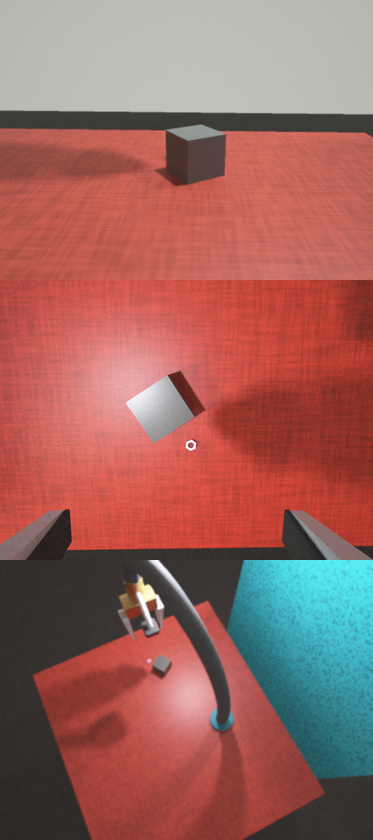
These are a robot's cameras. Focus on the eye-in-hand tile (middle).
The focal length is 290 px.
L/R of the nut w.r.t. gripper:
right
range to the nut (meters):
0.382
